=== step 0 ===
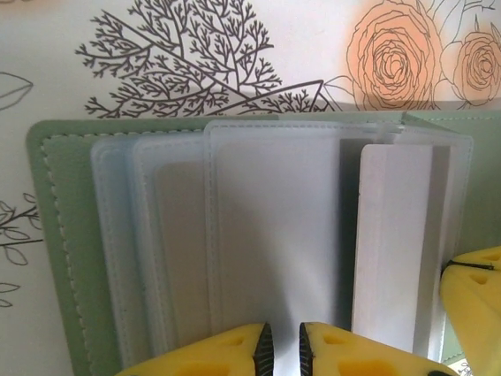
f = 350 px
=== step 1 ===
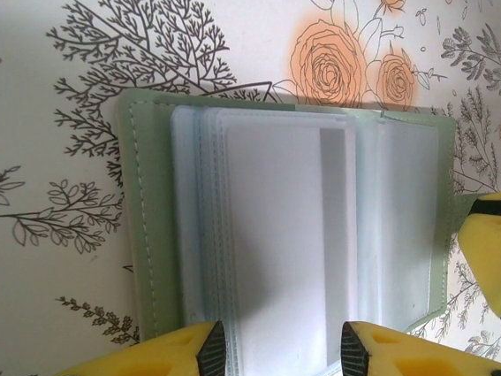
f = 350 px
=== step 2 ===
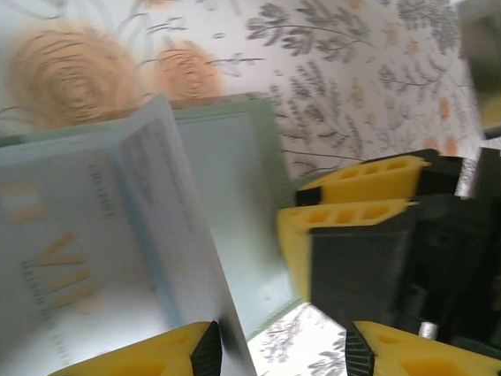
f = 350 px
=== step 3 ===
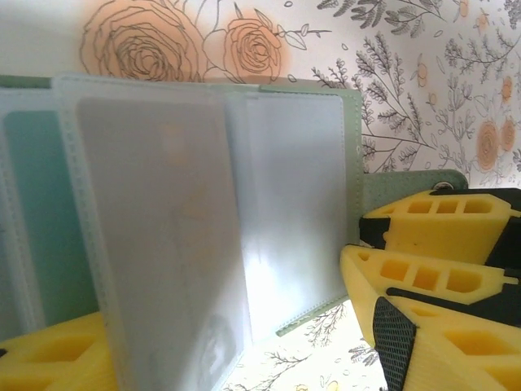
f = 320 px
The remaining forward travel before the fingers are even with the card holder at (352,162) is 0.079m.
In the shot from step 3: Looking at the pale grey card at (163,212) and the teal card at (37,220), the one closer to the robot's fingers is the pale grey card.
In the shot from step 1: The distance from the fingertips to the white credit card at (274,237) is 0.028m.
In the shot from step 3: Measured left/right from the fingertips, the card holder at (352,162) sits 0.042m to the right.
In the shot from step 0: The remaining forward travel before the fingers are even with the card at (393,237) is 0.022m.
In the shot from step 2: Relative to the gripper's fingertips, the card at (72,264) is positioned 0.064m to the left, 0.012m up and 0.016m forward.
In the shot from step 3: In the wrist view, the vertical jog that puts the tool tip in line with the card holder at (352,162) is 0.018m up.
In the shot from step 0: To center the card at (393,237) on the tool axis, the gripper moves 0.034m to the right and 0.019m up.
